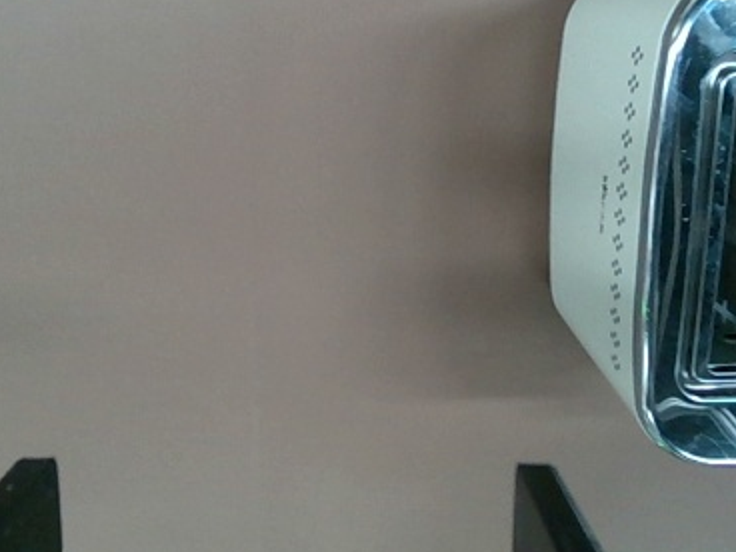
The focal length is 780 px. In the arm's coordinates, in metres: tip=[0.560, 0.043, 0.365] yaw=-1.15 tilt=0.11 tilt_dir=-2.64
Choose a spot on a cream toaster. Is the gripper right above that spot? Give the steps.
Cream toaster: pixel (611, 217)
Going straight down, the gripper lands at: (318, 167)
Error right in the image ~ 0.154 m
Error up in the image ~ -0.004 m
Image right, in the arm's axes = (cos(yaw), sin(yaw)) = (cos(-1.15), sin(-1.15)) = (0.408, -0.913)
Image up, in the arm's axes = (-sin(yaw), cos(yaw)) = (0.913, 0.408)
Move = error right * image right + error up * image up = 0.154 * (0.408, -0.913) + (-0.004) * (0.913, 0.408) = (0.059, -0.142) m
Target = tip + move = (0.560, 0.043) + (0.059, -0.142) = (0.619, -0.099) m
Length of the move = sqrt(0.059**2 + (-0.142)**2) = 0.154 m
Lined up (within 0.02 m)? 0.154 >= 0.02, so no
